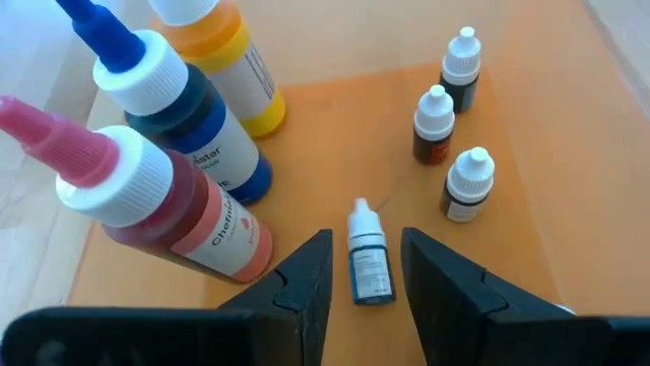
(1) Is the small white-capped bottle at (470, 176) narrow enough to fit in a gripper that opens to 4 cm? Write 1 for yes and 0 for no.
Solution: 1
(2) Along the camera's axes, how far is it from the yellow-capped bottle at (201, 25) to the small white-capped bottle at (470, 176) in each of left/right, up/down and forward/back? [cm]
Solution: right 10.8, down 6.3 and back 0.8
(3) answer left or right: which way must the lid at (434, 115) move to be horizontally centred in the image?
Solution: left
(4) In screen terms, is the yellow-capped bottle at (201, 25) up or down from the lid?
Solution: up
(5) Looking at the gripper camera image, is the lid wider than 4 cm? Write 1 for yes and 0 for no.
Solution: 0
